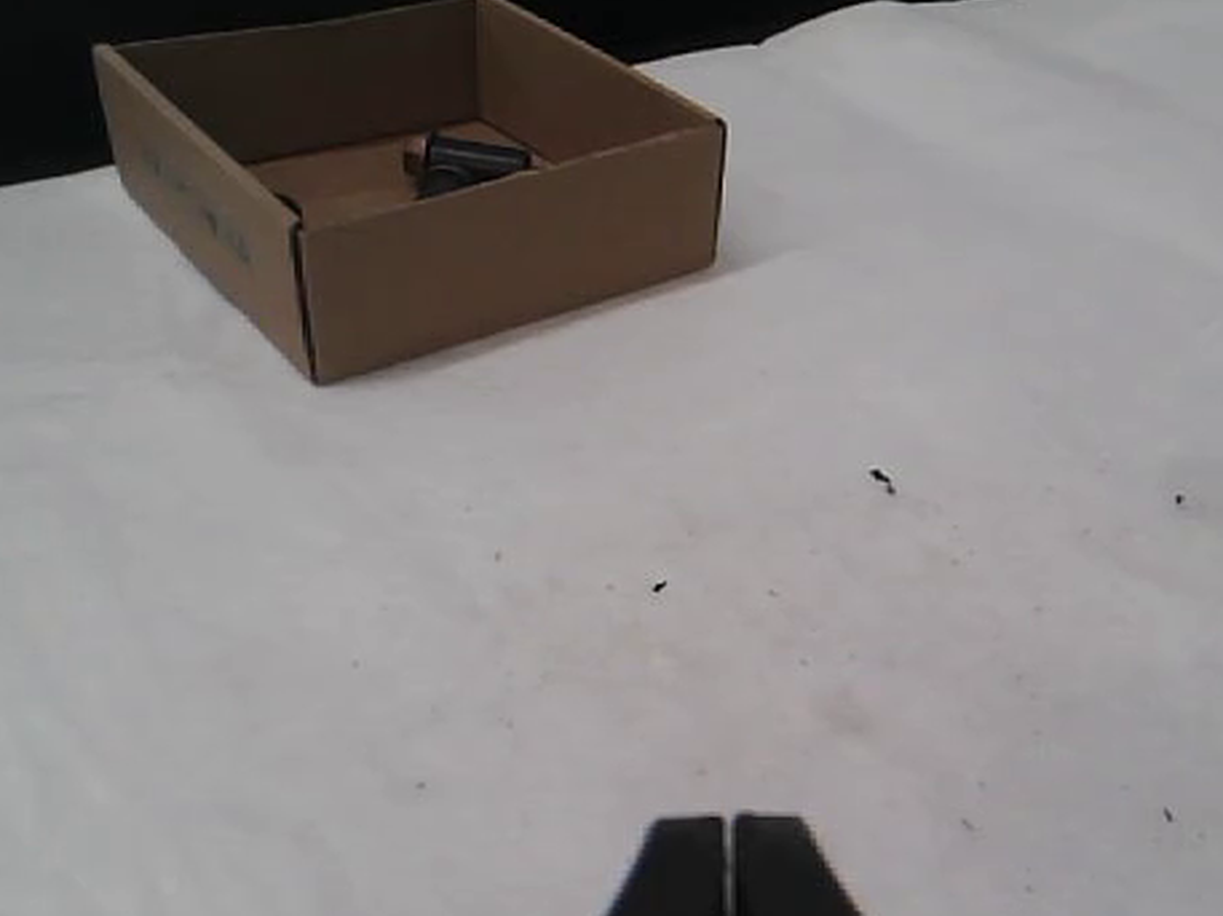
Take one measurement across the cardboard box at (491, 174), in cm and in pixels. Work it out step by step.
True size ≈ 18.5 cm
Endpoints: (158, 222), (722, 142)
Apparent size = √((722 − 158)² + (222 − 142)²) = 570 px
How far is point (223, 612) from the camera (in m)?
0.305
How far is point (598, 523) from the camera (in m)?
0.341
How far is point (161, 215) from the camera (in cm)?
43.7
